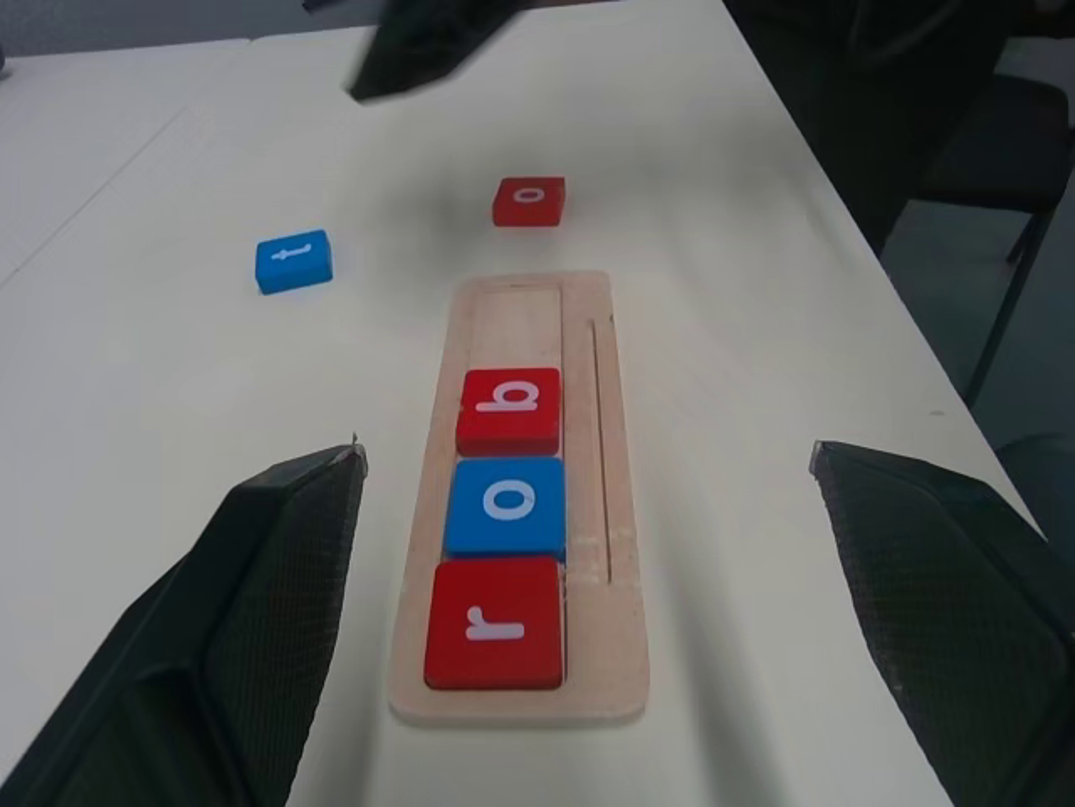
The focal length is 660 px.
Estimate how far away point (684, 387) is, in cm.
23.2
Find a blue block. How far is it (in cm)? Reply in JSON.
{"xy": [506, 508], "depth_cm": 17.0}
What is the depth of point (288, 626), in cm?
7.3
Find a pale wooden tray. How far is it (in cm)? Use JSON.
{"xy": [524, 320], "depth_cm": 23.1}
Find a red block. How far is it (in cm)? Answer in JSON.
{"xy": [509, 407], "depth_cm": 19.8}
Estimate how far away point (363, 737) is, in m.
0.154
